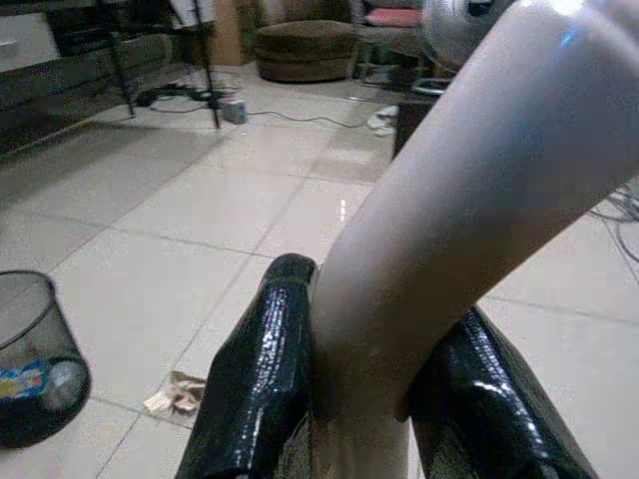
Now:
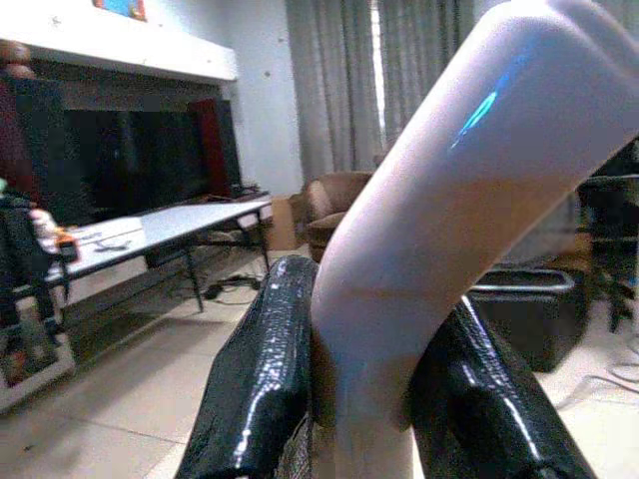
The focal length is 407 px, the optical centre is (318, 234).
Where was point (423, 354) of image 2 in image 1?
on the gripper
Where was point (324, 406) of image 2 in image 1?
on the gripper
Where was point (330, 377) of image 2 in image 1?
on the gripper
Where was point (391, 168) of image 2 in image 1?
on the gripper
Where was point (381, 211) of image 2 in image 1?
moved
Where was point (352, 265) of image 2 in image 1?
moved
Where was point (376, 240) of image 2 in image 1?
moved
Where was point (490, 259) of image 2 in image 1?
on the gripper
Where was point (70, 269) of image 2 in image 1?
out of view
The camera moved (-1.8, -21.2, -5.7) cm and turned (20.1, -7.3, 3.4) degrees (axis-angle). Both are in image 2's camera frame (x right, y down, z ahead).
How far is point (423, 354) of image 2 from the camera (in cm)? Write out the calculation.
Match in image 1: it moves with the camera, so can't triangulate
Estimated depth: about 6.8 cm
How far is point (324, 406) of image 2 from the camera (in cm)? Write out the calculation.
Match in image 1: it moves with the camera, so can't triangulate
Estimated depth: about 7.2 cm
